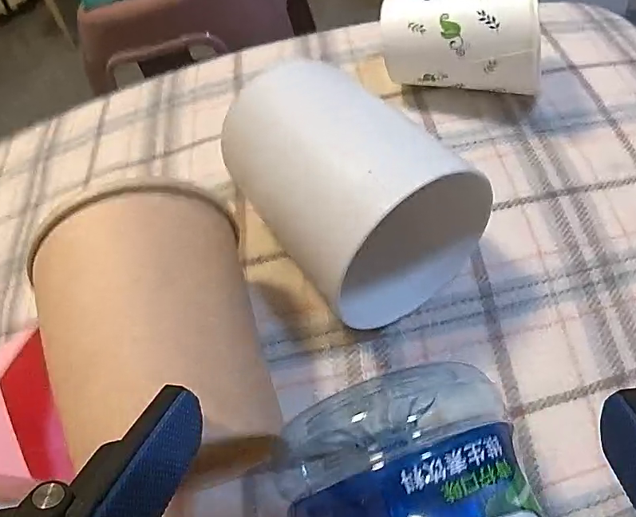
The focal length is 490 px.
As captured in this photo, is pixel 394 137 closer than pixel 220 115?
Yes

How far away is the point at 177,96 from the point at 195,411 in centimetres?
26.0

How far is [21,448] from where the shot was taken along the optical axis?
0.14 metres

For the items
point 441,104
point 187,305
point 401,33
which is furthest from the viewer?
point 441,104

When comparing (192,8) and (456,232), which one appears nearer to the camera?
(456,232)

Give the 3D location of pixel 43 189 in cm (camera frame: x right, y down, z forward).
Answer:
(-19.2, -4.6, 29.9)

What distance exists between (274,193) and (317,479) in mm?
101

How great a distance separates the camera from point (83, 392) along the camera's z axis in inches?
5.04

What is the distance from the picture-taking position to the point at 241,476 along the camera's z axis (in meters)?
0.17

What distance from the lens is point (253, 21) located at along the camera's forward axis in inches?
23.95

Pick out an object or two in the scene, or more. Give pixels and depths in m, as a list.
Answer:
- plaid-covered table [618,225]: 0.194 m
- plain white cup [355,185]: 0.150 m
- leaf-patterned white cup [467,33]: 0.213 m
- brown paper cup [148,313]: 0.137 m

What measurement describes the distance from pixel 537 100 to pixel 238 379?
0.22 metres

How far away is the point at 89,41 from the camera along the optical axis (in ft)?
2.04

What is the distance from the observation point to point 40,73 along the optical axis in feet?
5.12

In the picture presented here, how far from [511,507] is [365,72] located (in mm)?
257

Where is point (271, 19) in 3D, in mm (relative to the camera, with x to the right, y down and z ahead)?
(-74, -328, 624)

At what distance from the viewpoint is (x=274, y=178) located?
176 millimetres

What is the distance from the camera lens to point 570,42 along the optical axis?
0.27 meters
